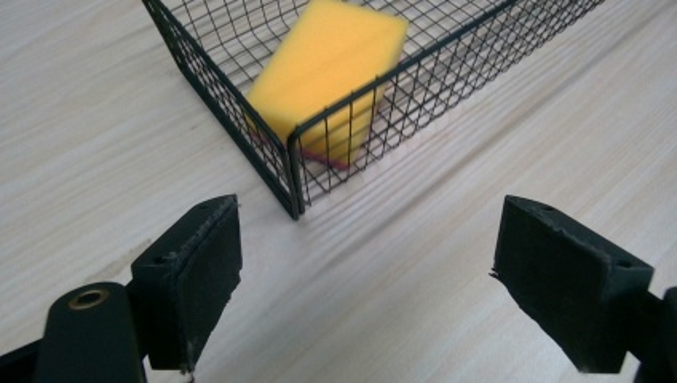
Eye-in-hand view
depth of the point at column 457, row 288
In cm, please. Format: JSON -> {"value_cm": 18}
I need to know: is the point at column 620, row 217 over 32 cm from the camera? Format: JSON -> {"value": false}
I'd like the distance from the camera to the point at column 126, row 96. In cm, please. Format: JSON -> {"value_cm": 24}
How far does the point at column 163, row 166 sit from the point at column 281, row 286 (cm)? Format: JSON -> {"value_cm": 11}
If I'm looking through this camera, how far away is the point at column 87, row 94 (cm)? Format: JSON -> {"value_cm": 24}
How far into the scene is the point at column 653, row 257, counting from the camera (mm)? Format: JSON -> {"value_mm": 189}
